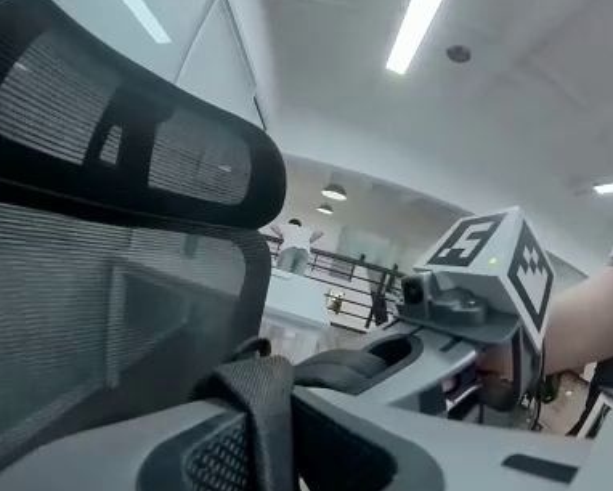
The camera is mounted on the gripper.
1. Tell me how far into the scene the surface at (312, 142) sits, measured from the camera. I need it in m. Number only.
3.19
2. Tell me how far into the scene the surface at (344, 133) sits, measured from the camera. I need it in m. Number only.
3.17
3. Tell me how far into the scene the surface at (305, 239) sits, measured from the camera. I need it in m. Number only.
3.06
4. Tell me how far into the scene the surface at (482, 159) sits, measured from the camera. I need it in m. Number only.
3.06
